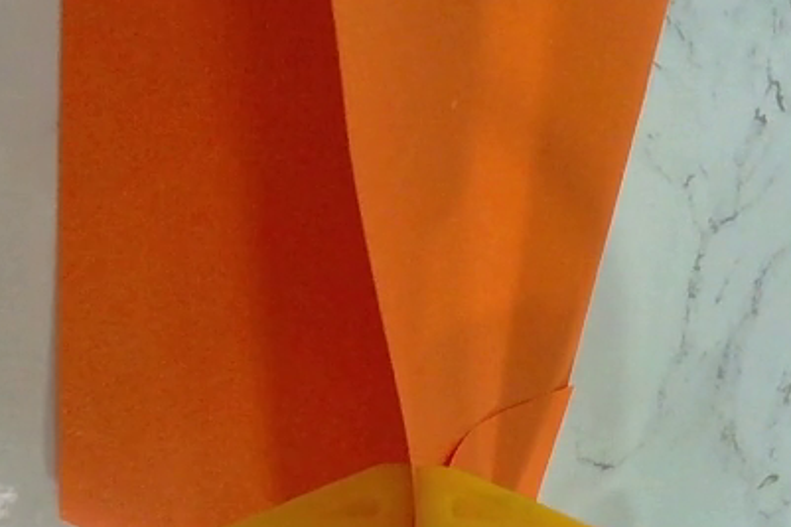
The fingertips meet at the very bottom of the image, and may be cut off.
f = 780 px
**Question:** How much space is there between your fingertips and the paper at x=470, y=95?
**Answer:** 57 mm

